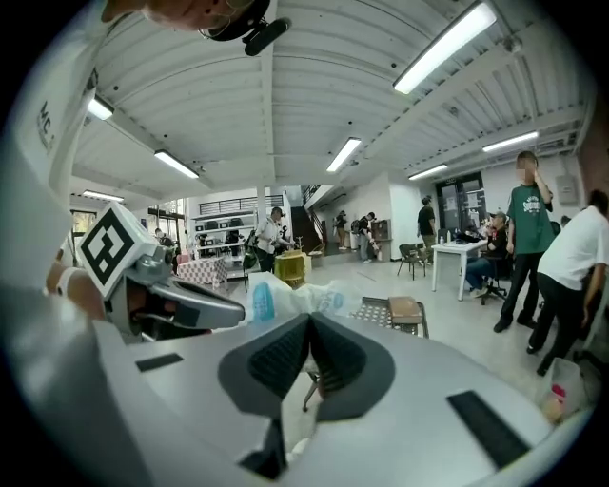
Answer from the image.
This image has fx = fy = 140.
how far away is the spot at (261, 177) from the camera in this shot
393.7 cm.
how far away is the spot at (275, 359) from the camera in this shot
6.1 cm.
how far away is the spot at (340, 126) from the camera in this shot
202.5 cm.
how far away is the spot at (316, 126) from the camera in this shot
201.2 cm.
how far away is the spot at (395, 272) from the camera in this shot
306.5 cm.
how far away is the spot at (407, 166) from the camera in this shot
354.8 cm.
